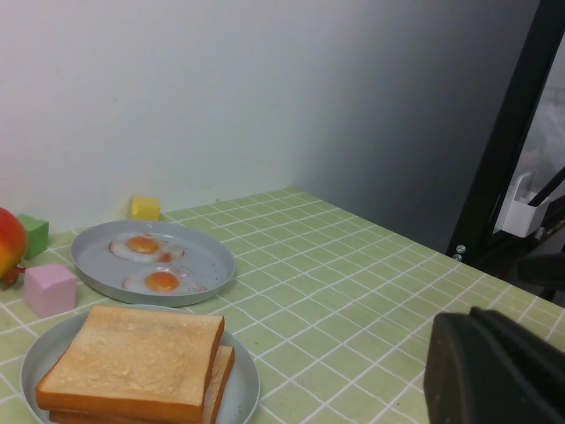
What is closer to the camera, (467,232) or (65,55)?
(65,55)

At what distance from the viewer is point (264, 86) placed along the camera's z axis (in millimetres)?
856

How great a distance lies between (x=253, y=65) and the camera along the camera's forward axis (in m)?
0.816

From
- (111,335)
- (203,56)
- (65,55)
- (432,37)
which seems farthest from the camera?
(432,37)

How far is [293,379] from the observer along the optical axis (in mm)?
520

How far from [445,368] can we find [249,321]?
50.5 cm

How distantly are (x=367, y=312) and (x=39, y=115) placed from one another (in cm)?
45.2

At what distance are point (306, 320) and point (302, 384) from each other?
0.388ft

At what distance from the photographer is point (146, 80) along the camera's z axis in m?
0.673

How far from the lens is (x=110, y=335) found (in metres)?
0.433

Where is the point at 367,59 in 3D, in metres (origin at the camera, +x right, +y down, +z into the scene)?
(0.168, -0.303, 1.068)

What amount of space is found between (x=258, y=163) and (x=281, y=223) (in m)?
0.115

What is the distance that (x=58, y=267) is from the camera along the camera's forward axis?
0.519m

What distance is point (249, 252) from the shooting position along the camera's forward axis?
0.759 m

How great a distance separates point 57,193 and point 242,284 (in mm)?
250

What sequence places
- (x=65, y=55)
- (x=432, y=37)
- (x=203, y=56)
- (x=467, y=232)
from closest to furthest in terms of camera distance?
(x=65, y=55), (x=203, y=56), (x=467, y=232), (x=432, y=37)

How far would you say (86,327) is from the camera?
437mm

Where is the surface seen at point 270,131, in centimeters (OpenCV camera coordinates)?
(-2.1, -13.9, 91.4)

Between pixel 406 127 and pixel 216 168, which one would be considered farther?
pixel 406 127

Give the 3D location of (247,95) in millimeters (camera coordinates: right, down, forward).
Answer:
(-55, -182, 832)

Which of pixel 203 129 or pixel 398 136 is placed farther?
pixel 398 136

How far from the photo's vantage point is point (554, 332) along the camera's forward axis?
723 millimetres

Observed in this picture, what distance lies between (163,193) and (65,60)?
0.806 feet
